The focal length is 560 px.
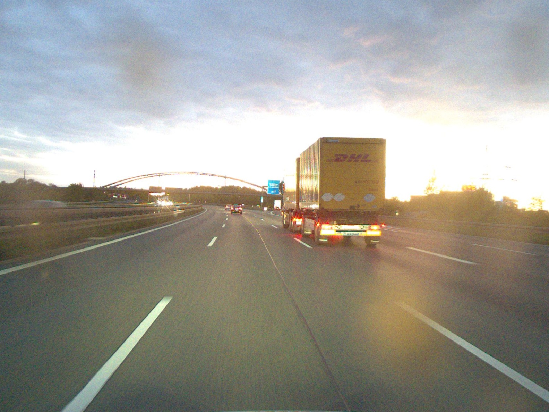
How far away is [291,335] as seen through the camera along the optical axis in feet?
21.4

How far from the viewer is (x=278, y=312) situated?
7.91 metres

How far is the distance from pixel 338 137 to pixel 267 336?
14387 millimetres

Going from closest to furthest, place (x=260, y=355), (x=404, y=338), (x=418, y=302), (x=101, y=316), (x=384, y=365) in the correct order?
(x=384, y=365) → (x=260, y=355) → (x=404, y=338) → (x=101, y=316) → (x=418, y=302)

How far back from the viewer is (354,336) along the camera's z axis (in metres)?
6.51

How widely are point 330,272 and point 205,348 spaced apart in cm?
697

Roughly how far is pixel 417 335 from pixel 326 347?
4.37 ft

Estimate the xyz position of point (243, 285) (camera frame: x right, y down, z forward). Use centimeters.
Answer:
(-59, 142, 1053)

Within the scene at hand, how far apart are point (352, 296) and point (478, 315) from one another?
2.05 metres

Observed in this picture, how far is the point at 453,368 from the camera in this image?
17.7 ft

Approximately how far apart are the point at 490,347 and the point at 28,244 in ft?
48.8

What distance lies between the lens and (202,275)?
39.3 ft

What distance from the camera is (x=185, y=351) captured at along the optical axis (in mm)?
5744

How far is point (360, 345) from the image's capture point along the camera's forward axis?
6164 millimetres

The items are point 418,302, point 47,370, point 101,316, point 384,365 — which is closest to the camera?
point 47,370

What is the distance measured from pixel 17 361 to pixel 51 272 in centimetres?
691

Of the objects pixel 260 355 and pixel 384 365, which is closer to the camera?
pixel 384 365

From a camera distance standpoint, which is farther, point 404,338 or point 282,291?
point 282,291

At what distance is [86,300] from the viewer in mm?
8590

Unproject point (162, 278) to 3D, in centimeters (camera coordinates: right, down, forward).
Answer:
(-227, 139, 1128)

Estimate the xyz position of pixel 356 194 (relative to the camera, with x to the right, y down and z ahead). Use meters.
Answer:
(2.93, -0.39, 20.22)

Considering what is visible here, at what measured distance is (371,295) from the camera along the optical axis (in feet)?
31.4
